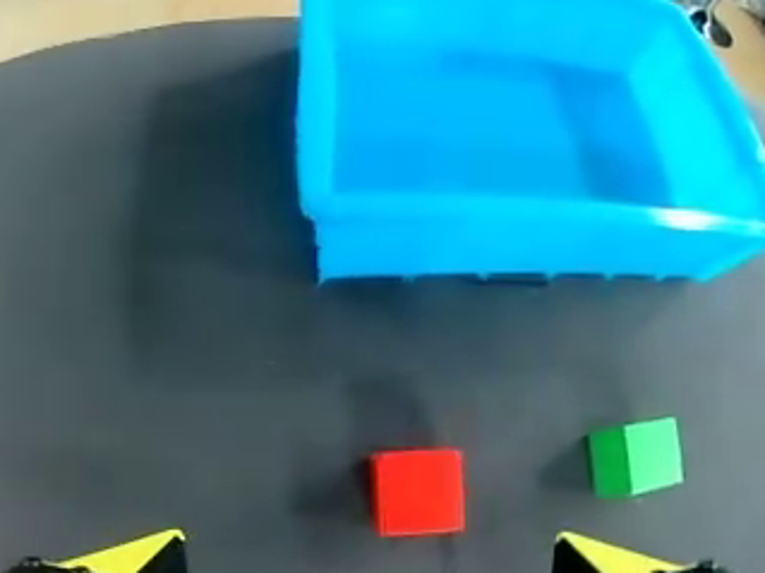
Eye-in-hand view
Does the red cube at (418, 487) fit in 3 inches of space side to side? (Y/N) Y
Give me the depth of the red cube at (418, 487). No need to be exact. 17 centimetres
